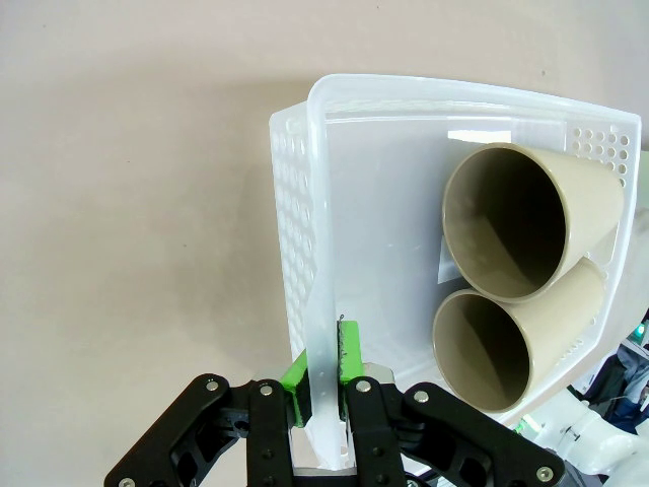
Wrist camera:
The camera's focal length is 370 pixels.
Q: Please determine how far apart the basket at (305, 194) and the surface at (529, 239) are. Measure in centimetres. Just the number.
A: 18.2
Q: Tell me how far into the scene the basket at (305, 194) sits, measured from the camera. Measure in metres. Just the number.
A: 0.118
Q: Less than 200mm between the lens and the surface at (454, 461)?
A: yes
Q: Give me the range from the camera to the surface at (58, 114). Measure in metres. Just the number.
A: 0.141
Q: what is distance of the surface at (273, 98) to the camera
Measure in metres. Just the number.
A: 0.179
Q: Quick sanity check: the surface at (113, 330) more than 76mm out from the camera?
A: yes
